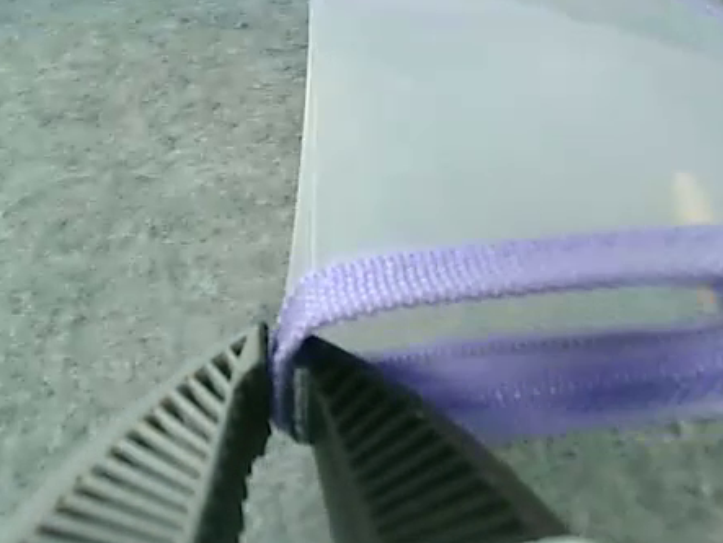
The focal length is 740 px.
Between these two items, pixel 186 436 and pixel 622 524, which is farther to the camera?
pixel 622 524

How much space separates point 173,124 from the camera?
265mm

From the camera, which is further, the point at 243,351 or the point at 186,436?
the point at 243,351

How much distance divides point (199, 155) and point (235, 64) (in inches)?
1.82

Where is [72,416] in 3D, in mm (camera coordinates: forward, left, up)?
(209, 82, -41)

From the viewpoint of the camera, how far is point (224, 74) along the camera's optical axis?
27.7cm

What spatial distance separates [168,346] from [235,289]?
0.026m

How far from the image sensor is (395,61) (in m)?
0.249

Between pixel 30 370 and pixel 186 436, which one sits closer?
pixel 186 436

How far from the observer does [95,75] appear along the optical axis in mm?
280

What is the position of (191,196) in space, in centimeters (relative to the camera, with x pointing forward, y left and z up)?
(24.7, 5.8, 2.5)

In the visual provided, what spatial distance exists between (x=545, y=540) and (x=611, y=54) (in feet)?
0.671

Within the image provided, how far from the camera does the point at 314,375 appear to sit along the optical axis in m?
0.118

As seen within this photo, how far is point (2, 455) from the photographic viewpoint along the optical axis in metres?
0.204

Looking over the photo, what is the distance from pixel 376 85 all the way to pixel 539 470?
12.9 cm

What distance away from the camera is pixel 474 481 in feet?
0.303

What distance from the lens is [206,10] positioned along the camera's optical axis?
0.296 m

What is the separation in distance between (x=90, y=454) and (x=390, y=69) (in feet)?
0.602

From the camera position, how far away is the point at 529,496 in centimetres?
9.0

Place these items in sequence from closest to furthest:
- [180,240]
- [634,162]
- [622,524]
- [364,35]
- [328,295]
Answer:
[328,295], [622,524], [634,162], [180,240], [364,35]

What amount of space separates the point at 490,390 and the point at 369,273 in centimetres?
4.4

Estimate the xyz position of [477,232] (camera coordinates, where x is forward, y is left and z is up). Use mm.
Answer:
(204, -32, 11)

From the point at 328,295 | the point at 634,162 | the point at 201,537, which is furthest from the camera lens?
the point at 634,162
